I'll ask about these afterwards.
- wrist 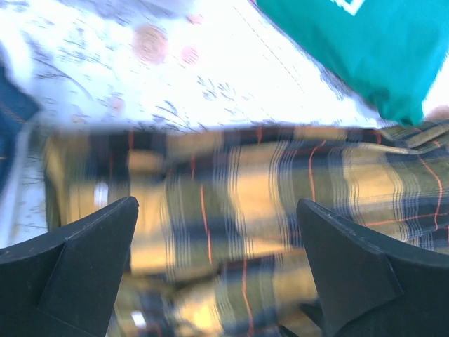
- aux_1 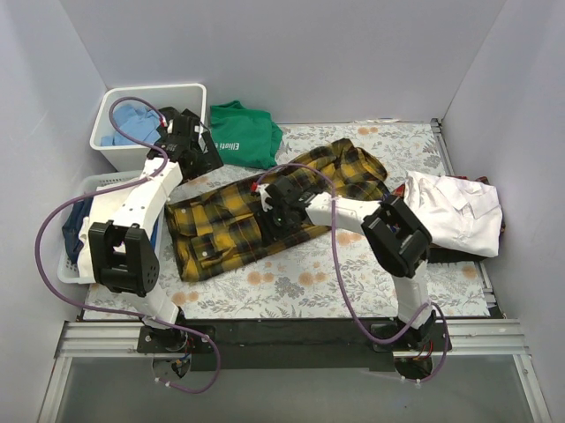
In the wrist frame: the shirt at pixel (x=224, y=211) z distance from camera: 28.9cm
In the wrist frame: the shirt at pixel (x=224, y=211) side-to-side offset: right 0.7cm
